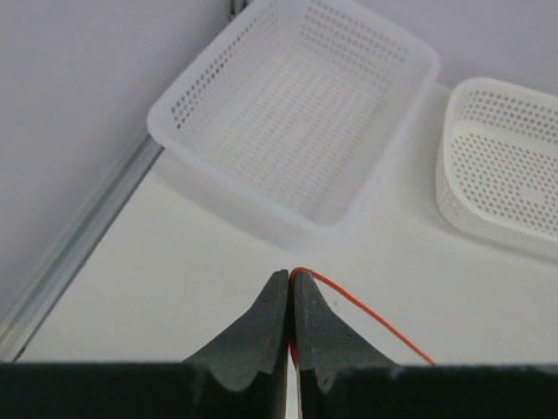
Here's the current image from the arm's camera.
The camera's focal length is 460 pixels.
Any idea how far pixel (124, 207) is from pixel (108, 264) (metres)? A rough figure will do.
0.08m
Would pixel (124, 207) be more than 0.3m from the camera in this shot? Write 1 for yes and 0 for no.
1
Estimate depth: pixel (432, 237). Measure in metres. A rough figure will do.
0.64m
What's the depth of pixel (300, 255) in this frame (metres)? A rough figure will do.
0.60m
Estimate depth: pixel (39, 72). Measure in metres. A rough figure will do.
0.47m
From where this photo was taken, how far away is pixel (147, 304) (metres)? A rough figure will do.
0.54m
